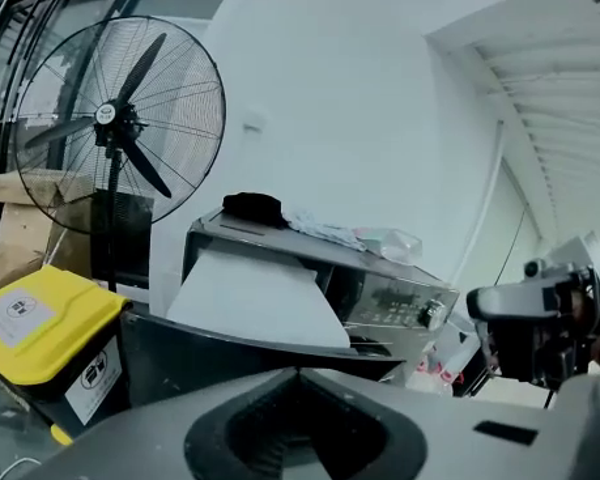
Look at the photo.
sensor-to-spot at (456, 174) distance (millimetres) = 1283
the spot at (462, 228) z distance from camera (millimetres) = 1441
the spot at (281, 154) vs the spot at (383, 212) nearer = spot at (281, 154)
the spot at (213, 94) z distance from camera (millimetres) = 615
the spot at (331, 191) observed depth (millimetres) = 1062
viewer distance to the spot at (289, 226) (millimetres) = 493
